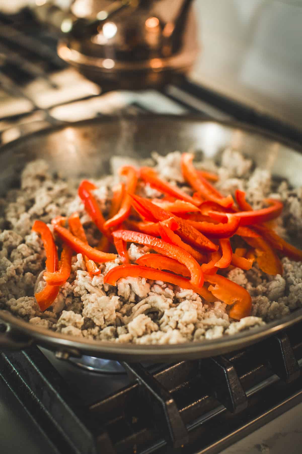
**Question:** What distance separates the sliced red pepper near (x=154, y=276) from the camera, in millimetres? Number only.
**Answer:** 460

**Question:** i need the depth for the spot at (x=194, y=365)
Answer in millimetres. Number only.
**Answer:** 441

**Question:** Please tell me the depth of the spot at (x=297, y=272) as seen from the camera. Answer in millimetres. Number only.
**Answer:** 484

